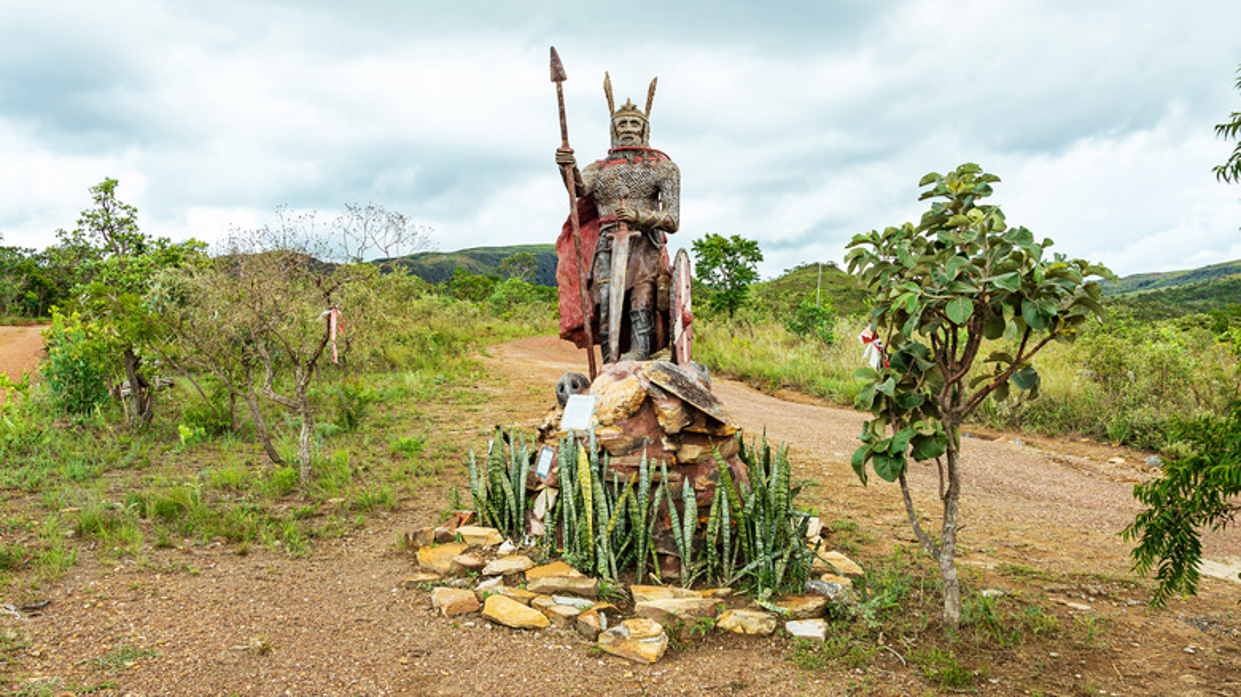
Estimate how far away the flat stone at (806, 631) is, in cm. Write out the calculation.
Edges: (785, 630), (827, 630)
Actual span ≈ 18.3 cm
Span in pixels = 827 - 785 = 42 px
Focal length ≈ 690 px
Depth = focal length · actual span / span in pixels = 690 · 18.3 / 42 = 300.6 cm
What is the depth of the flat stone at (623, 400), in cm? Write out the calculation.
Edges: (595, 411), (645, 391)
Actual span ≈ 30.4 cm
Span in pixels = √((645 - 595)² + (411 - 391)²) = 54 px
Depth = focal length · actual span / span in pixels = 690 · 30.4 / 54 = 388.4 cm
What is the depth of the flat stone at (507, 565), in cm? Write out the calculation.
Edges: (481, 570), (533, 562)
Actual span ≈ 27.9 cm
Span in pixels = √((533 - 481)² + (570 - 562)²) = 53 px
Depth = focal length · actual span / span in pixels = 690 · 27.9 / 53 = 363.2 cm
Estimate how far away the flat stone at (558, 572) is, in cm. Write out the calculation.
Edges: (525, 579), (583, 575)
Actual span ≈ 29.9 cm
Span in pixels = √((583 - 525)² + (579 - 575)²) = 58 px
Depth = focal length · actual span / span in pixels = 690 · 29.9 / 58 = 355.7 cm
